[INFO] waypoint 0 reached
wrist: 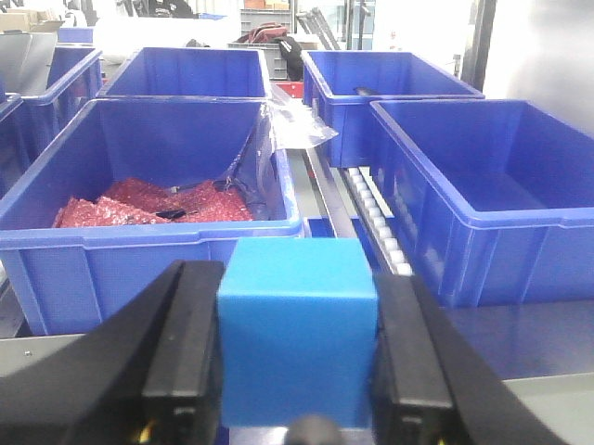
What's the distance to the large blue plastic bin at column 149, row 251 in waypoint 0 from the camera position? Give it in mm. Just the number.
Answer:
513
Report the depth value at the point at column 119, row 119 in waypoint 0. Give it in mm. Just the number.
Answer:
880
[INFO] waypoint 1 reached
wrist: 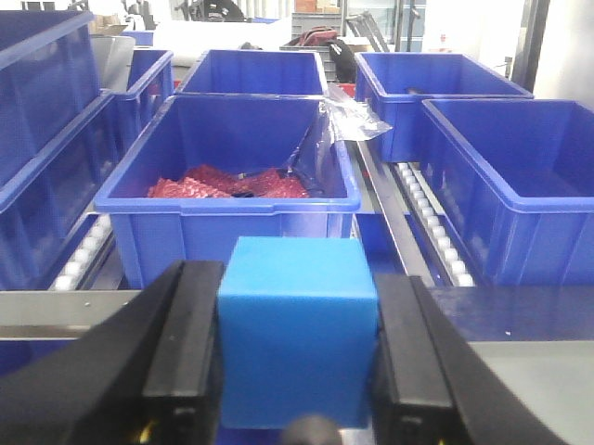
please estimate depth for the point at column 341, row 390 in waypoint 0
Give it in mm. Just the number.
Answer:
105
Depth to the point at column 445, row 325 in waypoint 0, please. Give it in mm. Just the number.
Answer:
96
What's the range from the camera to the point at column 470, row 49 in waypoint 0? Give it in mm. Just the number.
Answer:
1232
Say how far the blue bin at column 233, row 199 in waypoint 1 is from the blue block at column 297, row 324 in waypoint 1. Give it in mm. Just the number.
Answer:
502
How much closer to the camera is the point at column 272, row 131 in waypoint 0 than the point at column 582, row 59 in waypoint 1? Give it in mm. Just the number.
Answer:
366
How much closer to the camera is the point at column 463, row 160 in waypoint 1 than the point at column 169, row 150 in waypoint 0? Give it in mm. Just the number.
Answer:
128
